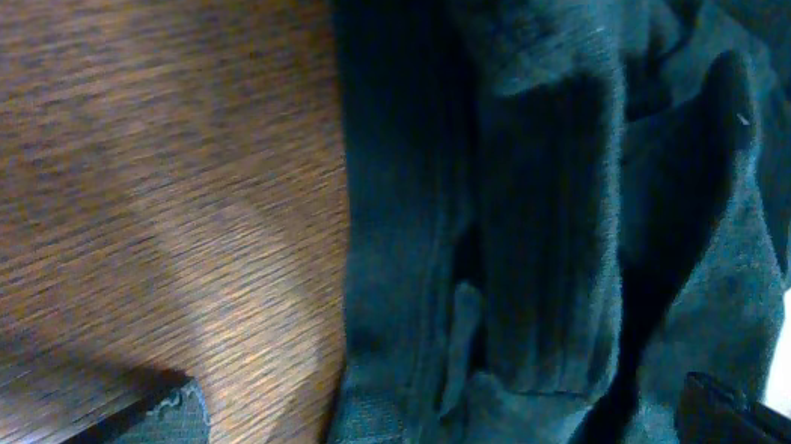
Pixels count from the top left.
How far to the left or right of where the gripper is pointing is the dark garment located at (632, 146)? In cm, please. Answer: Right: 4.8 cm.
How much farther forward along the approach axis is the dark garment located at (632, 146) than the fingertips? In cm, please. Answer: 4.9 cm.
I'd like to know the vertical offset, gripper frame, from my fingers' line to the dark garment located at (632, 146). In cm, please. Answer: Up: 3.7 cm.
